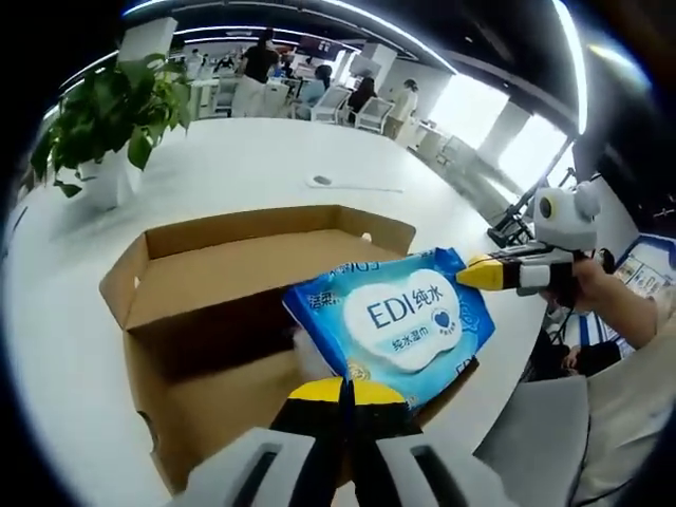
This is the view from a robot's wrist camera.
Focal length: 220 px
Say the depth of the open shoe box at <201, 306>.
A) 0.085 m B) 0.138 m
B)
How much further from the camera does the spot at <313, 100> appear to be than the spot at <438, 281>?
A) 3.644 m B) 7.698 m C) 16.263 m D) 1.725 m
D)
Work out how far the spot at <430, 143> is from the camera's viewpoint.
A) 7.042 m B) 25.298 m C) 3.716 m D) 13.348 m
C)
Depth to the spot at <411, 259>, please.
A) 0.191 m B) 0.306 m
A)
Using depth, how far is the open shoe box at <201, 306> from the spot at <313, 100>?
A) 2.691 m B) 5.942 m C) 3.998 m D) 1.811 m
A)
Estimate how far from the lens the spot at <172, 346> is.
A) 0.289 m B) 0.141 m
B)
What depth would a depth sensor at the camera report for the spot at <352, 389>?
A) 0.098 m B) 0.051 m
A)
